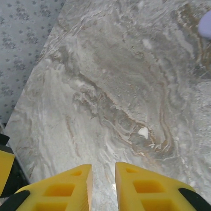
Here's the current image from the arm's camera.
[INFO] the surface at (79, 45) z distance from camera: 50 centimetres
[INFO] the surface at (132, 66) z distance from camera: 36 centimetres
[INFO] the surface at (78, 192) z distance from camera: 6 centimetres
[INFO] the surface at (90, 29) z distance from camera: 48 centimetres
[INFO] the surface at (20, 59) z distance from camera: 66 centimetres
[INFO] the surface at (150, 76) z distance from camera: 33 centimetres
